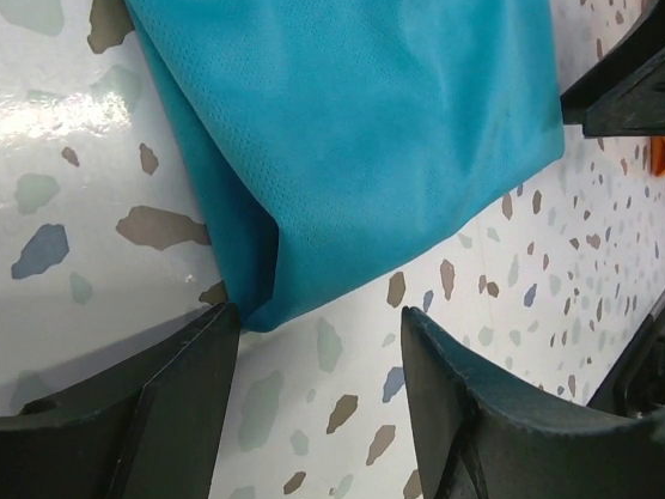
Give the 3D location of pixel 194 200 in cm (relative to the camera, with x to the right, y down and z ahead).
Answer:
(-4.2, -1.5, 14.4)

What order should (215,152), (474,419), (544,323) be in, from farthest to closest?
1. (544,323)
2. (215,152)
3. (474,419)

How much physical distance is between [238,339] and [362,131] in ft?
0.269

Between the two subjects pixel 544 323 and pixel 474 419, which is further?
pixel 544 323

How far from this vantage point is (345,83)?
0.531 ft

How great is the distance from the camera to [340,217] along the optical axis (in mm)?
148

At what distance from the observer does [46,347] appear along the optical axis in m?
0.120

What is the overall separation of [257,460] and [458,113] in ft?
0.522

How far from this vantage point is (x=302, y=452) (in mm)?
176

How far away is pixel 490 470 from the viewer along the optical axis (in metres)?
0.063

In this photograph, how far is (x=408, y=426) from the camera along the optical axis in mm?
218

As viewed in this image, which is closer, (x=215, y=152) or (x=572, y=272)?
(x=215, y=152)

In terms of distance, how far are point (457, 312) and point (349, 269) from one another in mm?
109

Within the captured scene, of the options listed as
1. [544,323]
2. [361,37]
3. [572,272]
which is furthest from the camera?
[572,272]

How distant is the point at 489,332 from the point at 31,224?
22.7cm

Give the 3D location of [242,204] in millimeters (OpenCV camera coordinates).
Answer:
(-29, -15, 150)

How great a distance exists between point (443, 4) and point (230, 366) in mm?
172

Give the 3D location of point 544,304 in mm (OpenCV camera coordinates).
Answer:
(144, 37, 312)

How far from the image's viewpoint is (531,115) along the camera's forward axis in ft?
0.809

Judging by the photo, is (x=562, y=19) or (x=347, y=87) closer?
(x=347, y=87)

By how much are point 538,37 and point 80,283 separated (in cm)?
25.3

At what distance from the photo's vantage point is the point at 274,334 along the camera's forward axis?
0.166m

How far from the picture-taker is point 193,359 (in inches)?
4.07
